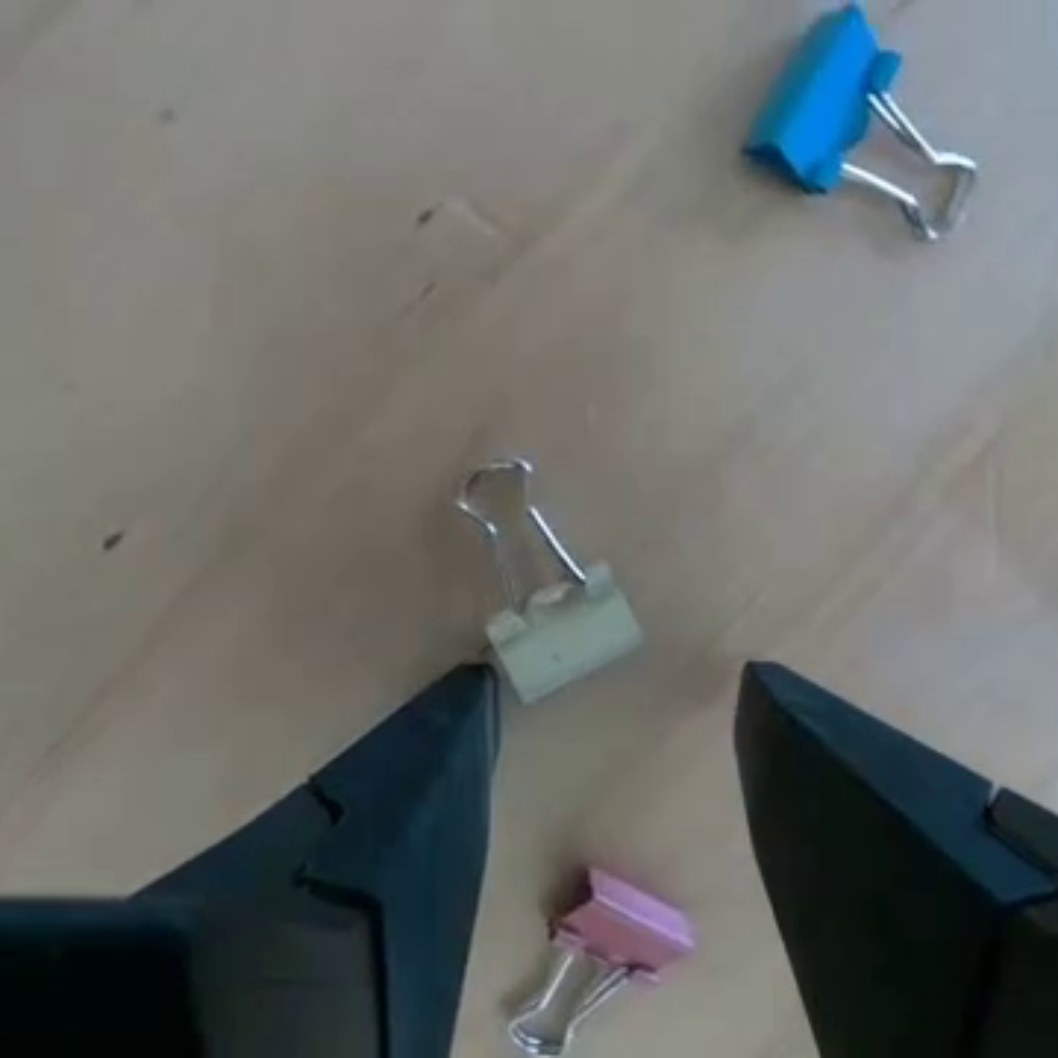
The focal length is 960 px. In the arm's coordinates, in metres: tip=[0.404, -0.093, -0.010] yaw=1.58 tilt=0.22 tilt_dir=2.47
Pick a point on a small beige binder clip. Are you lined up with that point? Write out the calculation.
Small beige binder clip: at (559, 624)
Spot straight below the gripper: (584, 699)
Gap right in the picture: about -0.003 m
Gap up in the picture: about 0.010 m
Picture right, in the arm's axes = (cos(yaw), sin(yaw)) = (cos(1.58), sin(1.58)) = (-0.009, 1.000)
Picture up, in the arm's axes = (-sin(yaw), cos(yaw)) = (-1.000, -0.009)
Move = gap right * picture right + gap up * picture up = -0.003 * (-0.009, 1.000) + 0.010 * (-1.000, -0.009) = (-0.010, -0.003) m
New position = tip + move = (0.404, -0.093) + (-0.010, -0.003) = (0.394, -0.096) m
Distance to move = sqrt((-0.010)^2 + (-0.003)^2) = 0.010 m
Lined up (within 0.02 m)? 0.010 < 0.02, so yes
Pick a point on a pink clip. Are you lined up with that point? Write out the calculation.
Pink clip: at (615, 938)
Spot straight below the gripper: (584, 699)
Gap right in the picture: about 0.005 m
Gap up in the picture: about -0.032 m
Picture right, in the arm's axes = (cos(yaw), sin(yaw)) = (cos(1.58), sin(1.58)) = (-0.009, 1.000)
Picture up, in the arm's axes = (-sin(yaw), cos(yaw)) = (-1.000, -0.009)
Move = gap right * picture right + gap up * picture up = 0.005 * (-0.009, 1.000) + (-0.032) * (-1.000, -0.009) = (0.032, 0.005) m
New position = tip + move = (0.404, -0.093) + (0.032, 0.005) = (0.436, -0.088) m
Distance to move = sqrt(0.032^2 + 0.005^2) = 0.032 m
Lined up (within 0.02 m)? 0.032 >= 0.02, so no
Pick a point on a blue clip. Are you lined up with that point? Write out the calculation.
Blue clip: at (833, 107)
Spot straight below the gripper: (584, 699)
Gap right in the picture: about 0.024 m
Gap up in the picture: about 0.065 m
Picture right, in the arm's axes = (cos(yaw), sin(yaw)) = (cos(1.58), sin(1.58)) = (-0.009, 1.000)
Picture up, in the arm's axes = (-sin(yaw), cos(yaw)) = (-1.000, -0.009)
Move = gap right * picture right + gap up * picture up = 0.024 * (-0.009, 1.000) + 0.065 * (-1.000, -0.009) = (-0.065, 0.023) m
New position = tip + move = (0.404, -0.093) + (-0.065, 0.023) = (0.339, -0.070) m
Distance to move = sqrt((-0.065)^2 + 0.023^2) = 0.069 m
Lined up (within 0.02 m)? 0.069 >= 0.02, so no
